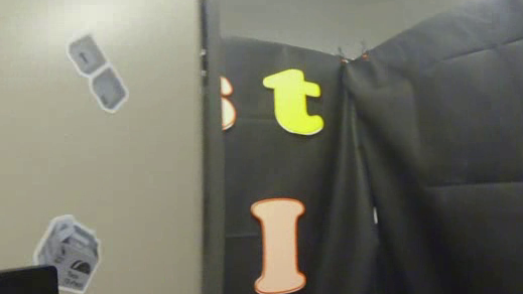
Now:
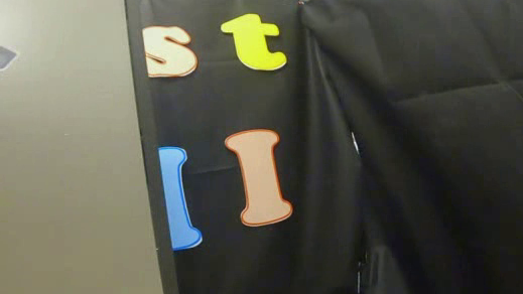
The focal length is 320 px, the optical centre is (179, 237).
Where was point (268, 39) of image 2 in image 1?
[308, 100]
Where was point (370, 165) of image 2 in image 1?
[387, 245]
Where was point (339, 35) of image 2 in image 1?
[380, 105]
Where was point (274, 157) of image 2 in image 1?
[297, 228]
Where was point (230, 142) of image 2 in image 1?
[256, 208]
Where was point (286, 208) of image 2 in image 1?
[300, 280]
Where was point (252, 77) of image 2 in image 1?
[287, 139]
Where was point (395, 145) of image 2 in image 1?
[416, 229]
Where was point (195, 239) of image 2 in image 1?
out of view
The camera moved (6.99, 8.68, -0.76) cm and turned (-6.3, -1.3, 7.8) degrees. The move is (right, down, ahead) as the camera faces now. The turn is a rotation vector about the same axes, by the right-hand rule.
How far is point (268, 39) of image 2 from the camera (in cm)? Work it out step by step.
Match in image 1: (308, 100)
Lens distortion: too large to triangulate
Depth ≈ 85.0 cm
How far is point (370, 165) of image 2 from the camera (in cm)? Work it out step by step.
Match in image 1: (387, 245)
Lens distortion: too large to triangulate
Depth ≈ 79.8 cm
